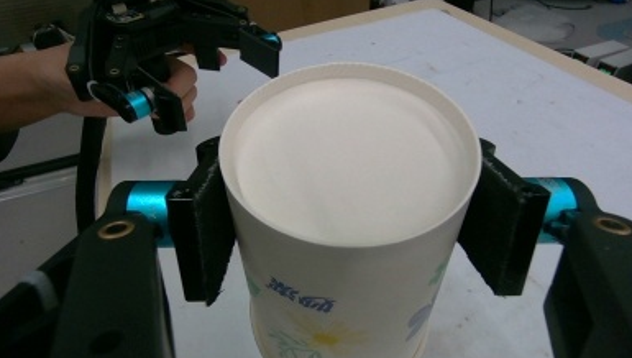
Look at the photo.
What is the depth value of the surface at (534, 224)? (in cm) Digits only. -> 7.5
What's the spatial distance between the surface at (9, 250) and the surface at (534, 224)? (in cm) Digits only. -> 141.4
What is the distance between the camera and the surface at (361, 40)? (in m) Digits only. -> 0.508
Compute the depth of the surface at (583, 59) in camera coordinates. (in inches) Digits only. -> 57.2
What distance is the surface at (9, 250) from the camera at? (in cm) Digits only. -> 107.1
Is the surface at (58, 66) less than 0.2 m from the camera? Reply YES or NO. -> NO
